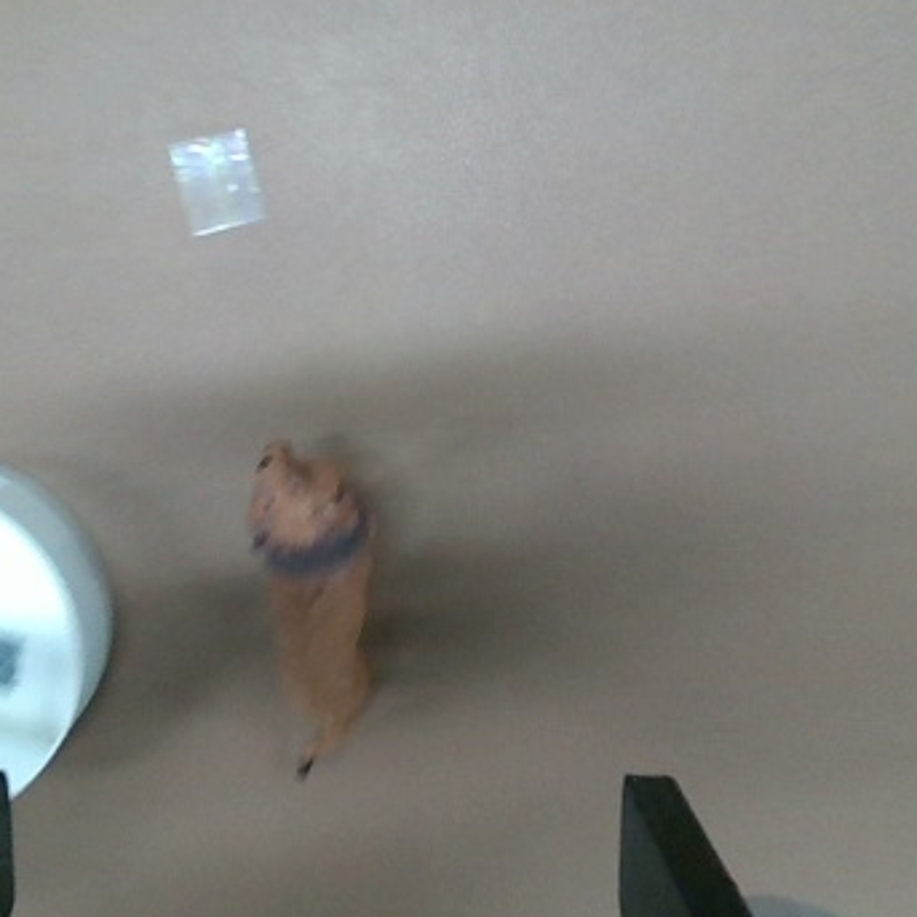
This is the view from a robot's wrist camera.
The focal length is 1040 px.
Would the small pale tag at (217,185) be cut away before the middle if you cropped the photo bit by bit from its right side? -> No
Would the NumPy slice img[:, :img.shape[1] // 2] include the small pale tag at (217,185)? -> Yes
